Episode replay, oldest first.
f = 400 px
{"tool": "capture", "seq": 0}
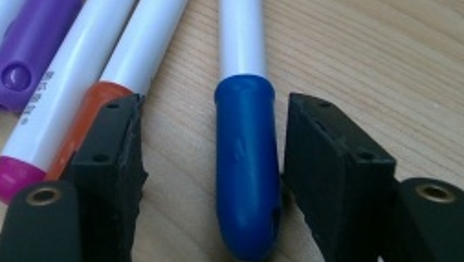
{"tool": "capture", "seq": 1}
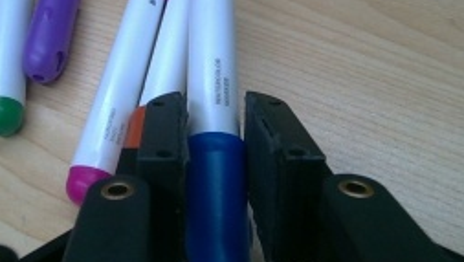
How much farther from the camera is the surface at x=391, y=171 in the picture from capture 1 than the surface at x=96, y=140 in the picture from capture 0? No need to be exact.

6 cm

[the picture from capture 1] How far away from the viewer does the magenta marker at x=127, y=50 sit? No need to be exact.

13 cm

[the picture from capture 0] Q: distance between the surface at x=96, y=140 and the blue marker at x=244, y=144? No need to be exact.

3 cm

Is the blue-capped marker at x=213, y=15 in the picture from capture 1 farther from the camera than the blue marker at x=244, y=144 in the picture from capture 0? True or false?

true

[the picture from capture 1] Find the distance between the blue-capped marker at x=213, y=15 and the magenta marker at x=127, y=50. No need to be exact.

3 cm

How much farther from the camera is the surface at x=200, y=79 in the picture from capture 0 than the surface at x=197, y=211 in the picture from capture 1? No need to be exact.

4 cm

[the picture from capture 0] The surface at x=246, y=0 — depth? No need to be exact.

11 cm

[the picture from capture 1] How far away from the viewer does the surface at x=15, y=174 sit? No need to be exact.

13 cm

